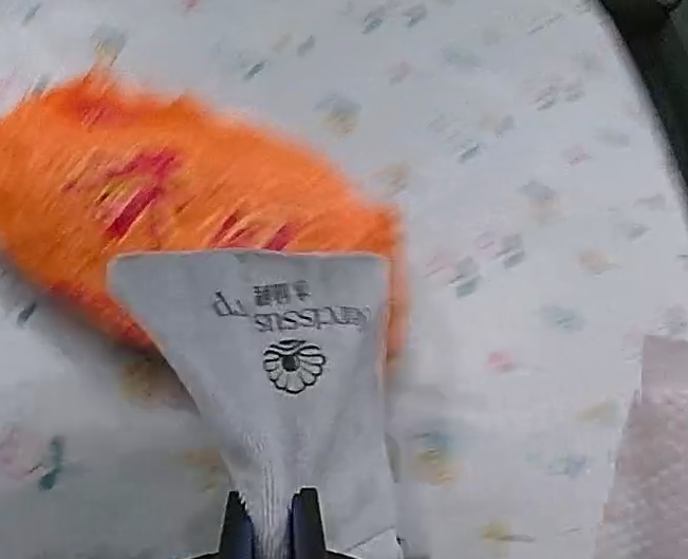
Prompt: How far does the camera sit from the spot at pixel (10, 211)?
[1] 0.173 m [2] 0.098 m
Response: 1

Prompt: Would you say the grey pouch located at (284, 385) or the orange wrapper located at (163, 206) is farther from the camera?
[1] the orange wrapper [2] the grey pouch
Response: 1

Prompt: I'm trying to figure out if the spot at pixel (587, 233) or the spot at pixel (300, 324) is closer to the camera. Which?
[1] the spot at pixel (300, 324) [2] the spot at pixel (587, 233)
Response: 1

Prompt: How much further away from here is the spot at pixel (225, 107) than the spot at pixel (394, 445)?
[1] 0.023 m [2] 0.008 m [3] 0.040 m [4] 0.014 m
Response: 3

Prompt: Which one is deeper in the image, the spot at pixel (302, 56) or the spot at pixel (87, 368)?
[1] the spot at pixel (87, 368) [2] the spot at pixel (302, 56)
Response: 2

